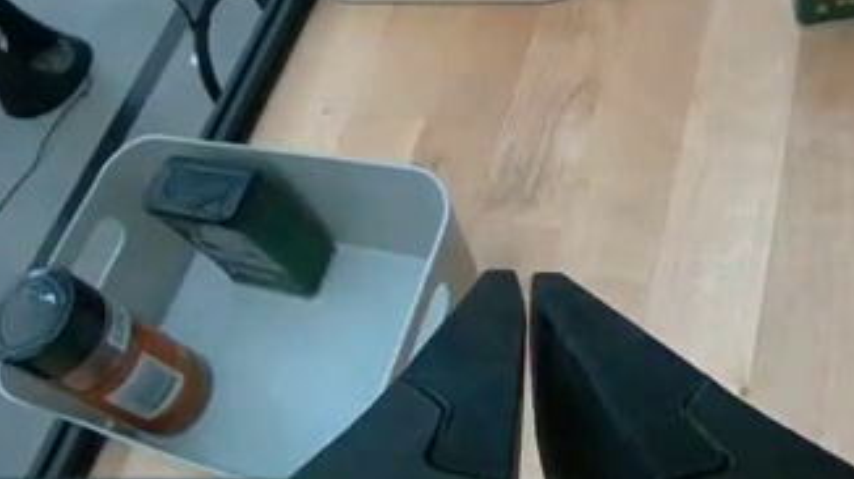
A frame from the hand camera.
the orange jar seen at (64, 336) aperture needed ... 4.2 centimeters
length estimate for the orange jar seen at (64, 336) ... 10.9 centimeters
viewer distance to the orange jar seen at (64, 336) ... 34.3 centimeters
